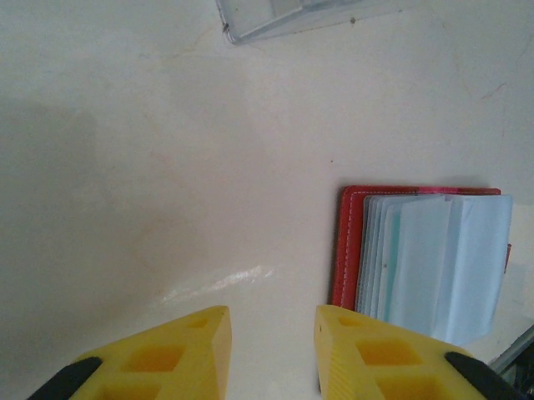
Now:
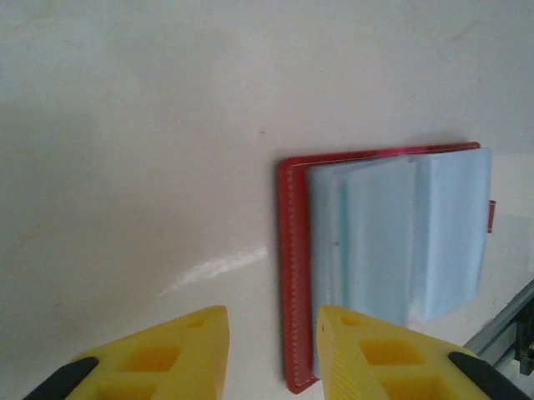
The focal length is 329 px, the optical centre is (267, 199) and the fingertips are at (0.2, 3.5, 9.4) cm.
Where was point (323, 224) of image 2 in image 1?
[376, 247]
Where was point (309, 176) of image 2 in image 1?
[366, 203]
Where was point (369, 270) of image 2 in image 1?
[407, 294]
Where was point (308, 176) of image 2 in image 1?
[365, 203]
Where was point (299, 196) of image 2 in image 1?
[357, 220]
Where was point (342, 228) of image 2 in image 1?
[392, 253]
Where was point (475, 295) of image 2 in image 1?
[488, 330]
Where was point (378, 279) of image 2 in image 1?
[412, 303]
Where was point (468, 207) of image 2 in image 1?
[490, 247]
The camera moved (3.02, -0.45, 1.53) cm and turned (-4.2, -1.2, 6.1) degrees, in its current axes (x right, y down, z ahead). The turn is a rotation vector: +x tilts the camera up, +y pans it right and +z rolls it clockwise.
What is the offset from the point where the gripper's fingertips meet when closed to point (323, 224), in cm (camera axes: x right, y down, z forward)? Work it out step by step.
In image 1: (376, 247)
Lens distortion: small
Corrected for the turn = (376, 247) rotated by (4.2, 1.2, -6.1) degrees = (386, 211)
Parallax in x = 386 - 323 = 63 px
Pixels from centre = 386 - 267 = 119 px
Depth = (focal length * move right - pixels from centre * move ahead) / parallax = (329 * 3.02 - 119 * 1.53) / 63 = (993.58 - 182.07) / 63 = 811.51 / 63 = 12.9 cm
Right of the camera = (x - centre x) * depth / focal length = (323 - 267) * 12.9 / 329 = 2.2 cm
Down from the camera = (y - centre y) * depth / focal length = (224 - 199) * 12.9 / 329 = 1.0 cm
Offset = (right, down, depth) - fingertips = (2.2, 1.0, 12.9) - (0.2, 3.5, 9.4) = (2.0, -2.5, 3.5) cm
Would closing now pinch that exact spot? no
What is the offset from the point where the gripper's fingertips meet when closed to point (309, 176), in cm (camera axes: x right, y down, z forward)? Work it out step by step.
In image 1: (366, 203)
Lens distortion: small
Corrected for the turn = (366, 203) rotated by (4.2, 1.2, -6.1) degrees = (372, 168)
Parallax in x = 372 - 309 = 63 px
Pixels from centre = 372 - 267 = 105 px
Depth = (focal length * move right - pixels from centre * move ahead) / parallax = (329 * 3.02 - 105 * 1.53) / 63 = (993.58 - 160.65) / 63 = 832.93 / 63 = 13.2 cm
Right of the camera = (x - centre x) * depth / focal length = (309 - 267) * 13.2 / 329 = 1.7 cm
Down from the camera = (y - centre y) * depth / focal length = (176 - 199) * 13.2 / 329 = -0.9 cm
Offset = (right, down, depth) - fingertips = (1.7, -0.9, 13.2) - (0.2, 3.5, 9.4) = (1.5, -4.4, 3.8) cm
Would closing now pinch that exact spot? no
